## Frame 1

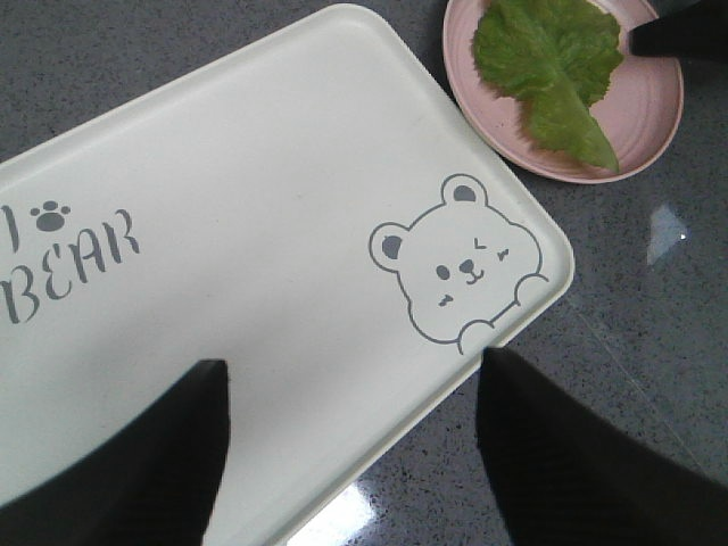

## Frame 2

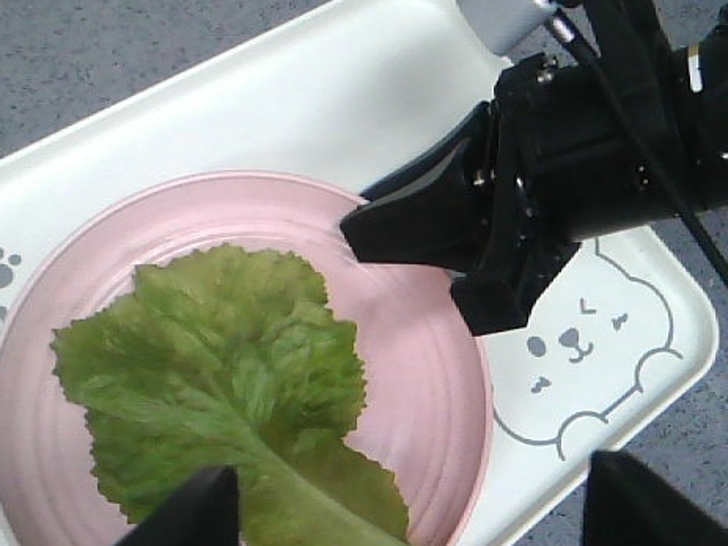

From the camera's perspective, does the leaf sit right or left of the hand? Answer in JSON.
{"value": "left"}
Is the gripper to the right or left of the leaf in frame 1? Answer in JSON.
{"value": "left"}
